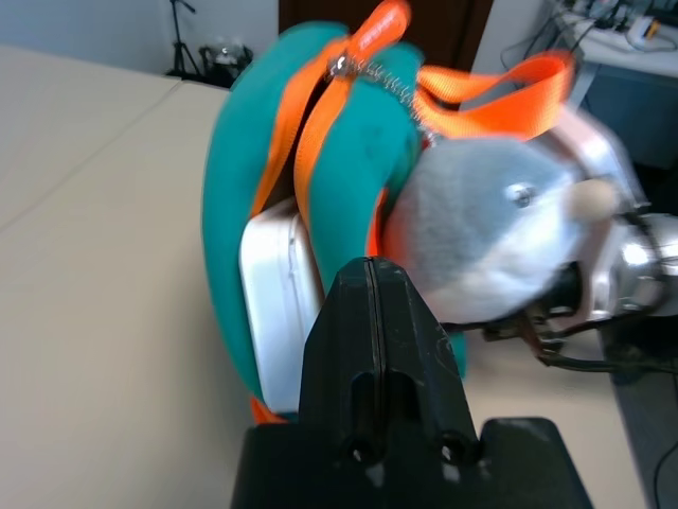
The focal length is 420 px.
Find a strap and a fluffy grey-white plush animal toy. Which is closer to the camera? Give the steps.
Strap: pixel (523, 113), depth ≈ 17.1 cm
Fluffy grey-white plush animal toy: pixel (491, 214), depth ≈ 13.4 cm
Depths: 13.4 < 17.1
Closer: fluffy grey-white plush animal toy
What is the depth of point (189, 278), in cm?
38.3
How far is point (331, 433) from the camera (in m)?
0.066
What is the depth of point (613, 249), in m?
0.206
